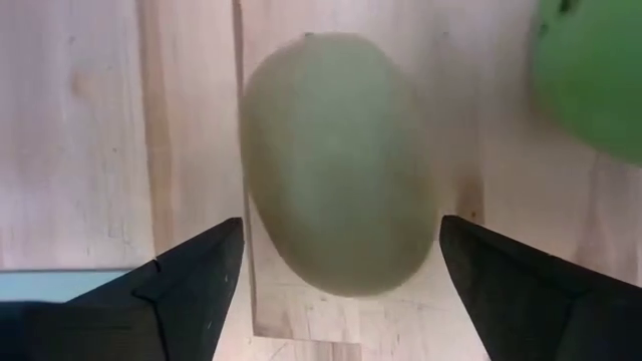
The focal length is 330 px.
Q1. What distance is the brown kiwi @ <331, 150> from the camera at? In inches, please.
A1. 5 inches

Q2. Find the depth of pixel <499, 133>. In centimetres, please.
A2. 11 centimetres

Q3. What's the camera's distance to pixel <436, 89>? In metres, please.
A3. 0.11 metres

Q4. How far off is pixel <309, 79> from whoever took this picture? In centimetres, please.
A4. 12 centimetres

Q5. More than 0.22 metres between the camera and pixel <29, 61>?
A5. No

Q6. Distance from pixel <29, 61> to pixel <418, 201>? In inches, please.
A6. 7 inches

